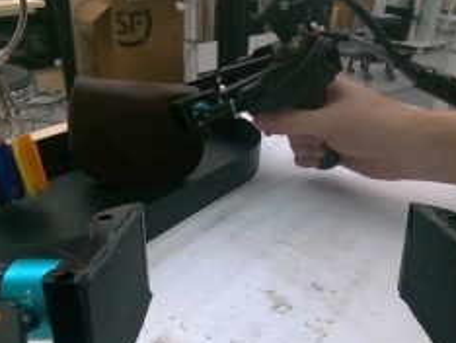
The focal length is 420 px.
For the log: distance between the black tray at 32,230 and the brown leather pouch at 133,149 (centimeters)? ~9.9 cm
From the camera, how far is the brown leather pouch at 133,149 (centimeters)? Around 34.3 cm.
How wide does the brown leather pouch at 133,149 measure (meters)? It's about 0.103 m across.
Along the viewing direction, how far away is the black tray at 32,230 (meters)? Maybe 0.310 m.
